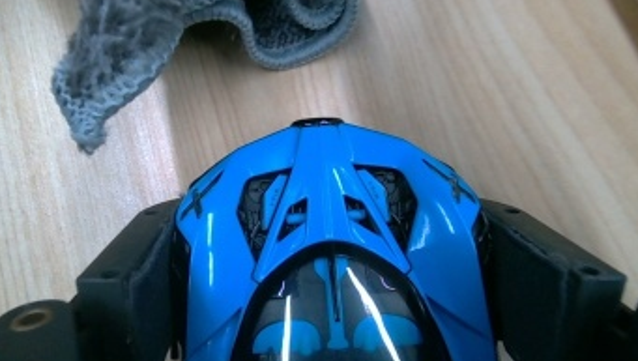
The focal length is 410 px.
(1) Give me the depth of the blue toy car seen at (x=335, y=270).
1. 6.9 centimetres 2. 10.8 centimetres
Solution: 1
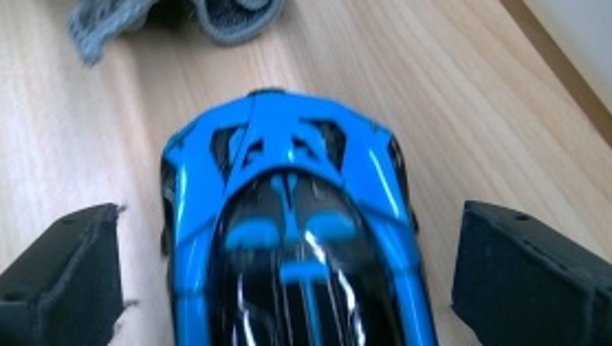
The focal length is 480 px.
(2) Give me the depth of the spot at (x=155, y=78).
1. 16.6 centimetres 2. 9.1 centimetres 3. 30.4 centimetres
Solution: 1
